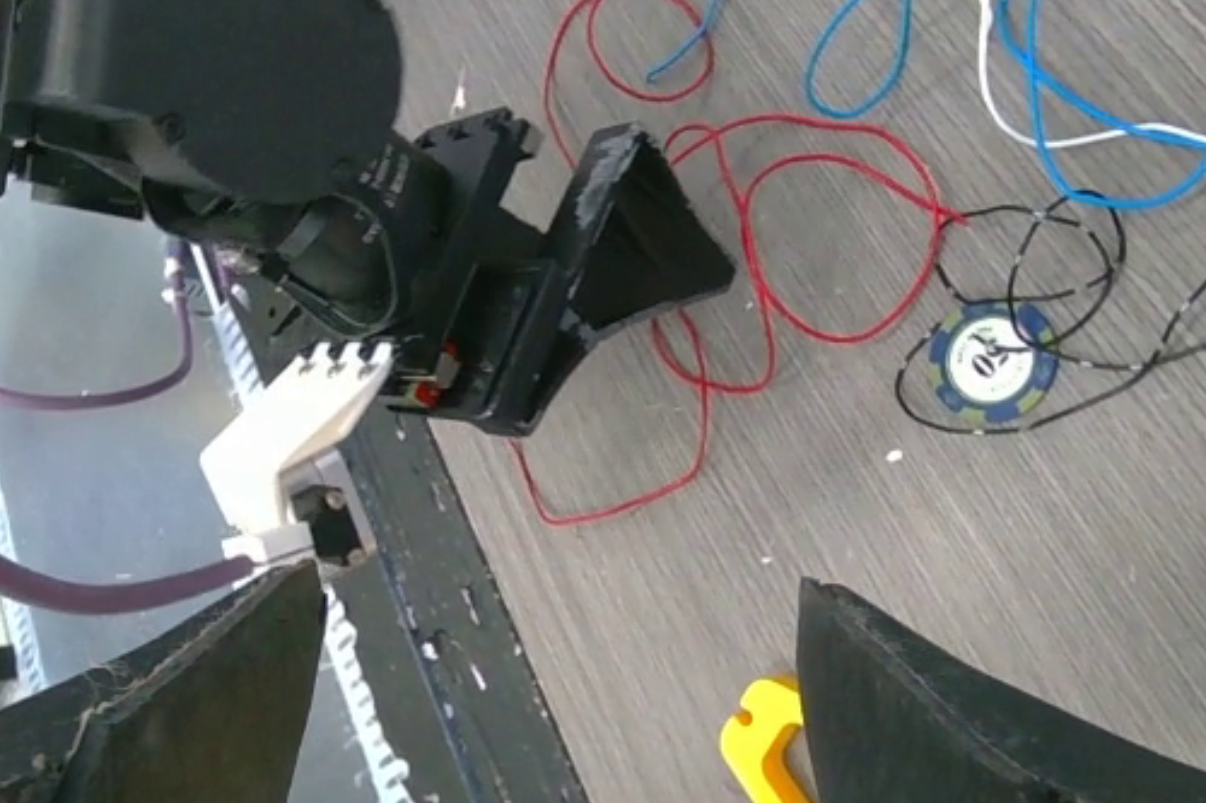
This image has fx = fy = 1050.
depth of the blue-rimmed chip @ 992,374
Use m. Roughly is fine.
Approx. 0.33 meters

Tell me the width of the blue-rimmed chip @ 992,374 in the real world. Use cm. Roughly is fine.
Approx. 4 centimeters

